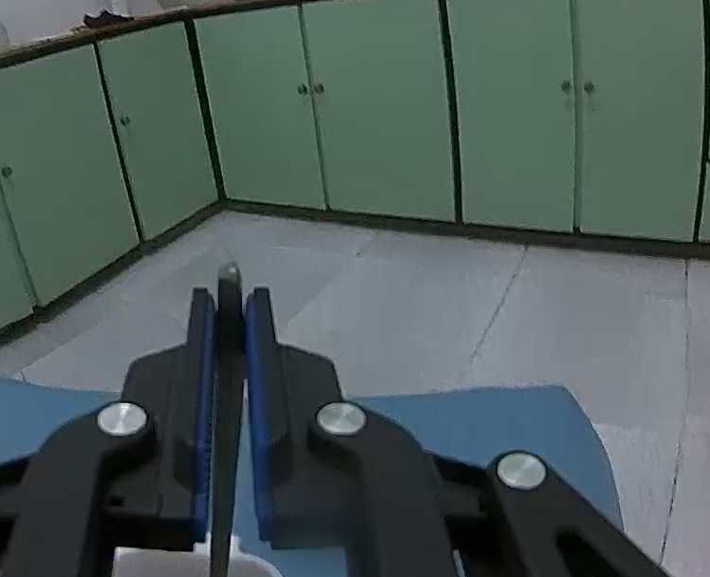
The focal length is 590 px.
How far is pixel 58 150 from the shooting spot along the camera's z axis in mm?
1478

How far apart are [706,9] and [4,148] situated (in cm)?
186.4

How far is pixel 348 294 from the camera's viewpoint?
1.60 m

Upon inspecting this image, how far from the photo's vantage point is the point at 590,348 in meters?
1.26

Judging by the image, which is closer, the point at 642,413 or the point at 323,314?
the point at 642,413

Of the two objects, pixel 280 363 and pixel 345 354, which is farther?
pixel 345 354

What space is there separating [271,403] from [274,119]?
75.40 inches

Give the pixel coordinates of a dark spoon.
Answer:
[225, 493]

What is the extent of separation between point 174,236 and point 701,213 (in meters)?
1.74

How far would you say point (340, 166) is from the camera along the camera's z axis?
187.5 cm

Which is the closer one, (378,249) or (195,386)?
(195,386)

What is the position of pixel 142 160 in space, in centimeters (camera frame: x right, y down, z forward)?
(-69.4, -41.2, 179.3)

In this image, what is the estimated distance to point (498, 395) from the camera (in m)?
0.45

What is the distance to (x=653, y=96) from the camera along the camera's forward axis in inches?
51.56

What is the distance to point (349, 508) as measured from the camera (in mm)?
77

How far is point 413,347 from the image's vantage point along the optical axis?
1365 millimetres

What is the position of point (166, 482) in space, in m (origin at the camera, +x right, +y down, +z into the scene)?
(-0.024, 0.028, 0.075)

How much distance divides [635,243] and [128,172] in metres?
1.57
